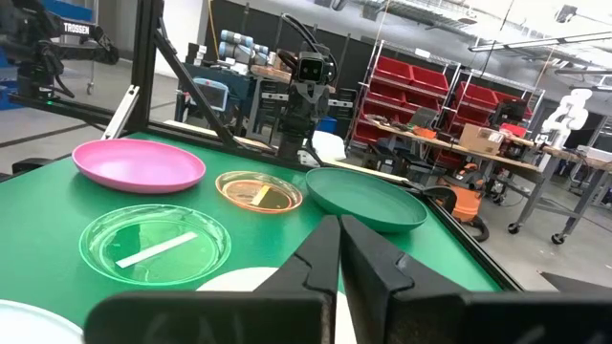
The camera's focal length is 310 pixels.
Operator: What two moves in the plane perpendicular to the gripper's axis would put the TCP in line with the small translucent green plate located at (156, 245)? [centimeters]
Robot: Go 18.5 centimeters left and 14.6 centimeters down.
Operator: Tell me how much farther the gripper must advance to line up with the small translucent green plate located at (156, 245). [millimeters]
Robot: Approx. 208 millimeters.
